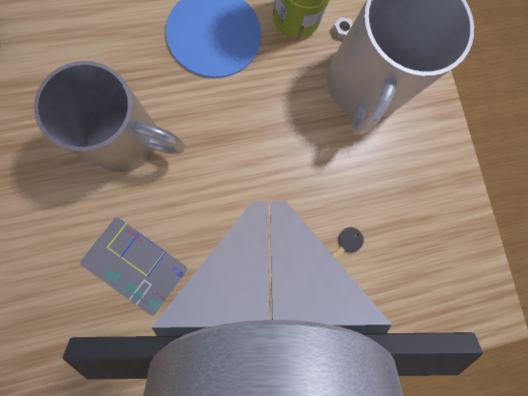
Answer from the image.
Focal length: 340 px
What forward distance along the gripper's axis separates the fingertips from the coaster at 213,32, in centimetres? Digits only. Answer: 28
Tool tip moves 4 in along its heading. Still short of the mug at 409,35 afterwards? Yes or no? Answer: Yes.
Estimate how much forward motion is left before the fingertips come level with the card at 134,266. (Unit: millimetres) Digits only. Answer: 85
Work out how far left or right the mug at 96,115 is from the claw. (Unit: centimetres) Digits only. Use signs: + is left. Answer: +17
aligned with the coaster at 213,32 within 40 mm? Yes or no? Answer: No.
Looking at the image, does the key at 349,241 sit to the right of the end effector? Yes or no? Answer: Yes.
